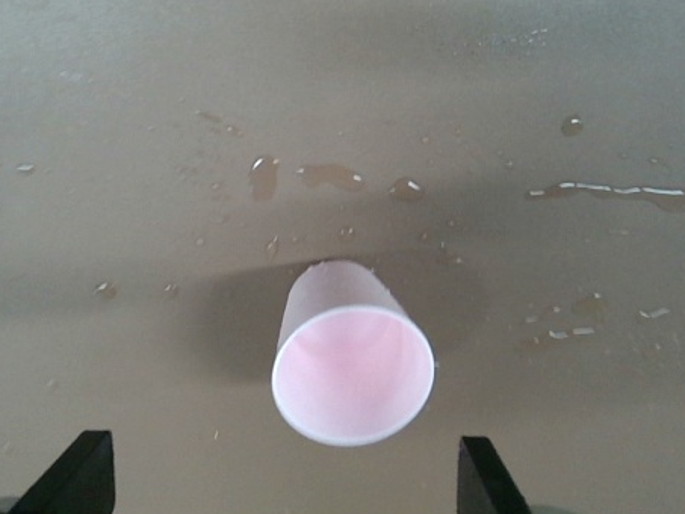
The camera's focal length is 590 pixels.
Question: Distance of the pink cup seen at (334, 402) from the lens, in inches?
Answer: Close to 12 inches.

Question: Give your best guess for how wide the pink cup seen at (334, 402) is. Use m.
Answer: About 0.08 metres across.

